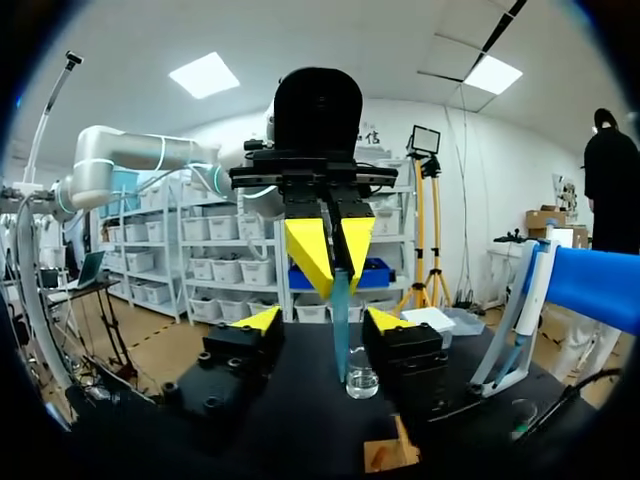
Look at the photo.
> Answer this for the image: pixel column 256, row 286 closer to the camera than pixel column 159, row 267?
Yes.
> farther from camera: pixel column 485, row 293 than pixel column 309, row 186?
Yes.
> Can you measure pixel column 159, row 267 to pixel column 301, row 174?
About 11.1 feet.
> What depth would a depth sensor at the camera report for pixel column 301, row 174?
About 0.5 feet.
> Tell me the distance between the camera and pixel column 216, row 307.
About 6.3 feet.
> How far into the scene is pixel column 447, row 200, counting from the camera?
About 7.0 feet.
